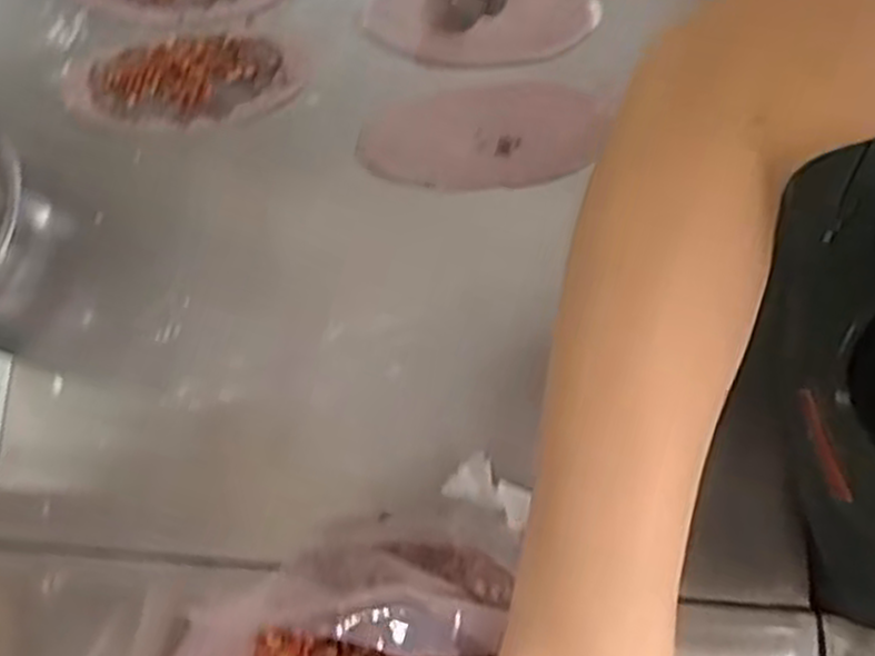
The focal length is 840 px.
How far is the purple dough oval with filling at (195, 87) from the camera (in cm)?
67.2
